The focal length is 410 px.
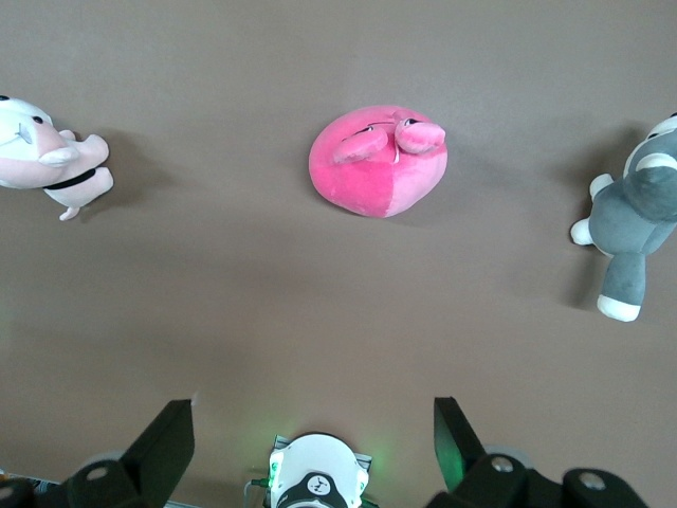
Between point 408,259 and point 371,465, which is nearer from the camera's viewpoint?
point 408,259

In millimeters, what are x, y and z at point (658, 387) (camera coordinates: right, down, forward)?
(545, 227, 697)

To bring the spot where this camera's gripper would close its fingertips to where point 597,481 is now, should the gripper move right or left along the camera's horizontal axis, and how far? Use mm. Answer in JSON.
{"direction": "right", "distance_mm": 70}

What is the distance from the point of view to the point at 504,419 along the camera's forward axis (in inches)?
28.67

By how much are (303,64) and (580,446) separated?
0.807 meters

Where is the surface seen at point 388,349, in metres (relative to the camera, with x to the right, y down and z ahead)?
(0.083, 0.163, 0.710)

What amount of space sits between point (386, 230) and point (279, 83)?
28.0cm

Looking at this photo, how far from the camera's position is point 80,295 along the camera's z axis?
719 millimetres

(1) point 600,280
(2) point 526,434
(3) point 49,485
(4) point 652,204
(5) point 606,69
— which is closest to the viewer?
(4) point 652,204

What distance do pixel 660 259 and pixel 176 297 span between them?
0.803m

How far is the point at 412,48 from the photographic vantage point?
599 mm

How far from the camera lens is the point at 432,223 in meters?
0.657

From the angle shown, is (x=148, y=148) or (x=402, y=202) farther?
(x=148, y=148)

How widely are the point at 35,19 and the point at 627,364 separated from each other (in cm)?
110.0

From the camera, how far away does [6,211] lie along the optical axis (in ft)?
2.263

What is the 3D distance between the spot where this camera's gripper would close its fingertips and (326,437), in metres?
0.648

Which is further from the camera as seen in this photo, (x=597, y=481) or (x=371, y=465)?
(x=371, y=465)

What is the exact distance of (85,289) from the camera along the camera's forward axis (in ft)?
2.350

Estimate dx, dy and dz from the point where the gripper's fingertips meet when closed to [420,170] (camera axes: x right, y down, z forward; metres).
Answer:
(0.111, -0.166, 0.350)

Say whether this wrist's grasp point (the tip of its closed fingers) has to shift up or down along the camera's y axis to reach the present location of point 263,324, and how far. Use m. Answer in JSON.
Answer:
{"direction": "down", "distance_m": 0.060}

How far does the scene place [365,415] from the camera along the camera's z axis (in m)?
0.742

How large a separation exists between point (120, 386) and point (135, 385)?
0.102ft

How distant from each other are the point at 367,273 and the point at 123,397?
1.695 feet

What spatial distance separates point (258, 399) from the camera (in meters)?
0.747

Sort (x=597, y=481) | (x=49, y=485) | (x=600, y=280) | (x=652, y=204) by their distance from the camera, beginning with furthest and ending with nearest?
(x=49, y=485) → (x=600, y=280) → (x=652, y=204) → (x=597, y=481)

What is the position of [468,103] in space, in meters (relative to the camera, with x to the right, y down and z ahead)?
(0.191, -0.229, 0.612)

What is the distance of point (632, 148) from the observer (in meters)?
0.612
